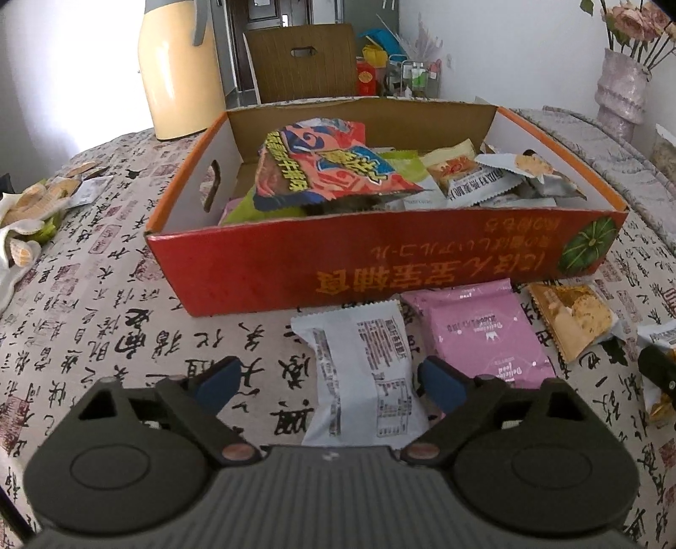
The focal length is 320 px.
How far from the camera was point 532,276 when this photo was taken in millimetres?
194

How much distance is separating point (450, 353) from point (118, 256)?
0.915ft

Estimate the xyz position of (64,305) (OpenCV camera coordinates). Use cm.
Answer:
(-23.6, 2.0, 20.5)

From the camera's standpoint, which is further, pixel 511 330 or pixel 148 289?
pixel 148 289

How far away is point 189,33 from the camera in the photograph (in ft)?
1.11

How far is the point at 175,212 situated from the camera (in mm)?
173

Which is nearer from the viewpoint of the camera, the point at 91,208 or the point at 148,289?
the point at 148,289

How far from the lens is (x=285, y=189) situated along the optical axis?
0.502 feet

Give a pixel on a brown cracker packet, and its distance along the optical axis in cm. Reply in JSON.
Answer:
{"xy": [575, 317], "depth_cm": 16.1}

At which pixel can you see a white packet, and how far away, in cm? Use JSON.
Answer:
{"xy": [363, 372], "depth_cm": 14.7}

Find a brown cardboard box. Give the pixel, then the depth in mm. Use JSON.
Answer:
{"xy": [300, 63], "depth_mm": 918}

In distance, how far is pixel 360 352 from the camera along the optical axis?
15.5 cm

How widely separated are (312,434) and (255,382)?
48 mm

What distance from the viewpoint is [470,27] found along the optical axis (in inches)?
43.05

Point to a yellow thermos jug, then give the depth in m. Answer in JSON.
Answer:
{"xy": [182, 72], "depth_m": 0.382}

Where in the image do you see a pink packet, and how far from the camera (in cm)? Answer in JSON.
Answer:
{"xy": [482, 334], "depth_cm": 15.3}

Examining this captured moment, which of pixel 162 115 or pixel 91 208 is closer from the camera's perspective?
pixel 91 208

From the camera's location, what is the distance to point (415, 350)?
0.17m

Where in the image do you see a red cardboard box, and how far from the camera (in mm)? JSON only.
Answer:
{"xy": [380, 262], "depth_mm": 168}

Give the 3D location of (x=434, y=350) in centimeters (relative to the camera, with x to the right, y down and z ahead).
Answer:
(5.4, 3.6, 15.8)

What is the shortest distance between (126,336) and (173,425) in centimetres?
15.0

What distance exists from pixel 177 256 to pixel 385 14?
3121 mm

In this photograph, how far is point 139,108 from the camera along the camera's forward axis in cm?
207.4
